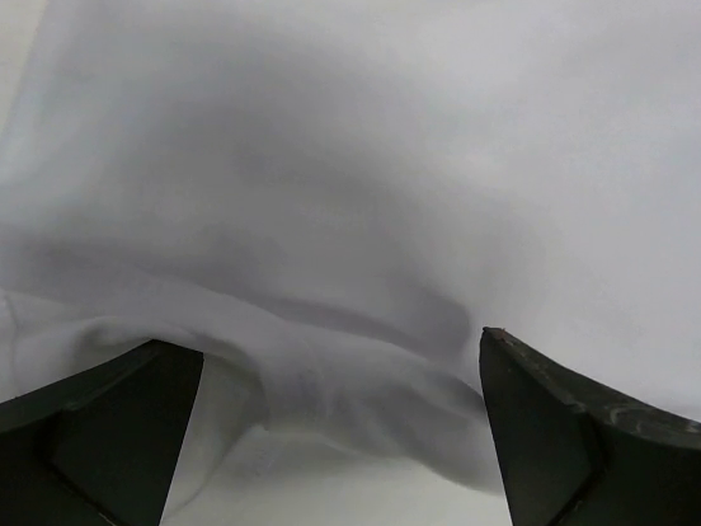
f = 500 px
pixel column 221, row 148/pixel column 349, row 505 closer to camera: pixel column 221, row 148
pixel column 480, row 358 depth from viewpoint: 147 mm
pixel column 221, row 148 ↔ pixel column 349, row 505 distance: 133 mm
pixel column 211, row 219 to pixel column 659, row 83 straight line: 138 mm
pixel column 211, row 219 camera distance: 144 mm
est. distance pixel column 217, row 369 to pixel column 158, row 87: 83 mm
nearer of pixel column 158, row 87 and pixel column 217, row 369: pixel column 158, row 87
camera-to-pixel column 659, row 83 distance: 148 mm
